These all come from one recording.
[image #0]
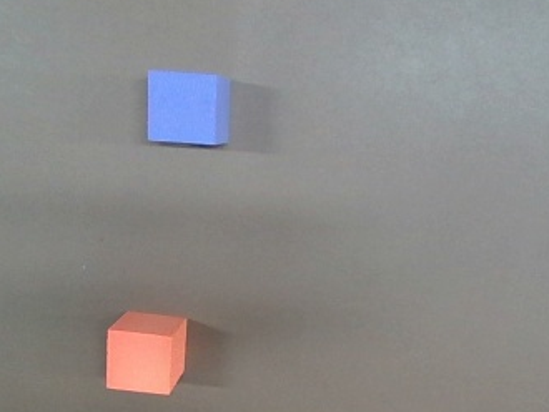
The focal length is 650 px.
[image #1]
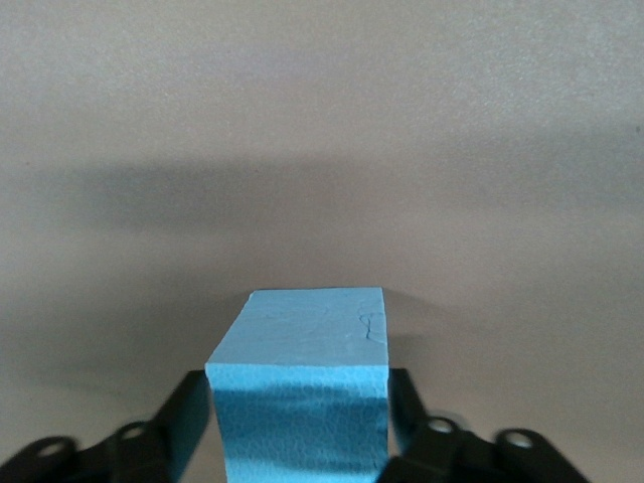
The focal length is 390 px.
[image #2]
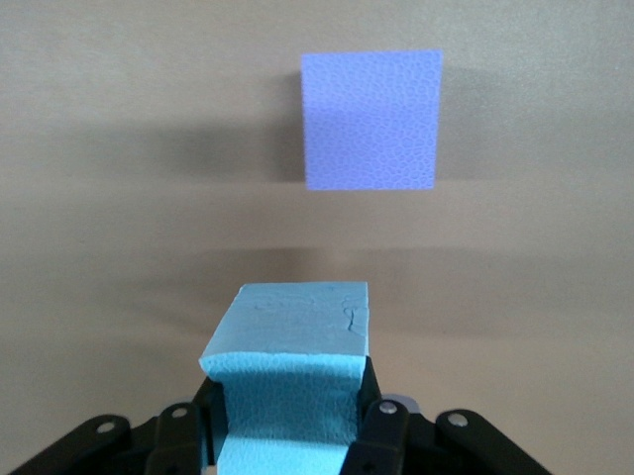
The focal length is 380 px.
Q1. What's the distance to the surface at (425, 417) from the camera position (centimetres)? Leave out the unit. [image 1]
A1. 11.7

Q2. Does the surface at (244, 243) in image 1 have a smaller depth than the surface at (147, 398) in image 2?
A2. yes

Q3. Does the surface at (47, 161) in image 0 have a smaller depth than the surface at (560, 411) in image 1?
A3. no

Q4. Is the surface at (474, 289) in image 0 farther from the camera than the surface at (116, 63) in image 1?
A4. yes

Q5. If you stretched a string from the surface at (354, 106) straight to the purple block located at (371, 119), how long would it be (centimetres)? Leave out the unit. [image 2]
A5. 0.9

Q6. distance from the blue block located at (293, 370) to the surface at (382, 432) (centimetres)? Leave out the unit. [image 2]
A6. 4.2

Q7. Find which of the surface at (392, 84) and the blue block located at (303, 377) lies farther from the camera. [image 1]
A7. surface at (392, 84)

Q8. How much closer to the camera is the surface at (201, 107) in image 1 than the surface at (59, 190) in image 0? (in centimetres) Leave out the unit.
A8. 50.8

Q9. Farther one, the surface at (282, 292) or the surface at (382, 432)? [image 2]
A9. surface at (282, 292)

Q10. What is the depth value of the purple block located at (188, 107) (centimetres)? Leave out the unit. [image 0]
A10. 58.0

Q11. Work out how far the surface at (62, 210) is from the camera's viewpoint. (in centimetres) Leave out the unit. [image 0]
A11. 67.3

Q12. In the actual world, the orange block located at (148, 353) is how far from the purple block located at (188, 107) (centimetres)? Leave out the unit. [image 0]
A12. 23.3

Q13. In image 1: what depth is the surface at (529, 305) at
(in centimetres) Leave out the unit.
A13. 17.0

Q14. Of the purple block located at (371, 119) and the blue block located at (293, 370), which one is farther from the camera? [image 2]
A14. purple block

